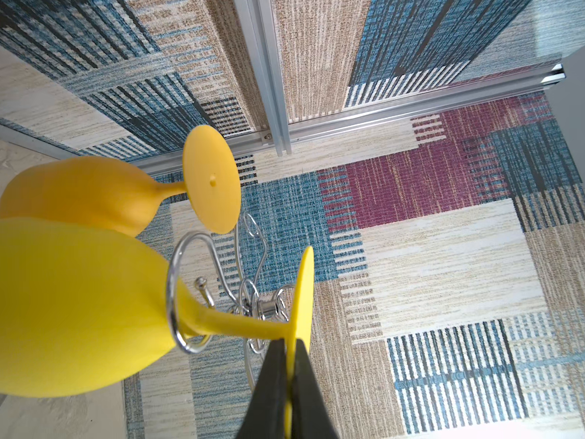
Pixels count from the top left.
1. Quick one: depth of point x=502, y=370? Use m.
0.459 meters
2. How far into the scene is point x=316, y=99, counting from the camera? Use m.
0.446 meters
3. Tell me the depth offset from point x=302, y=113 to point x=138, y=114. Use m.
-0.090 meters
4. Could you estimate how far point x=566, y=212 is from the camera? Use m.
0.478 meters
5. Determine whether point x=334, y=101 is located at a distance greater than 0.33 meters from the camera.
yes
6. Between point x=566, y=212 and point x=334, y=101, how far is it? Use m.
0.487 meters
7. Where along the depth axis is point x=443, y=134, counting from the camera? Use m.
0.518 meters
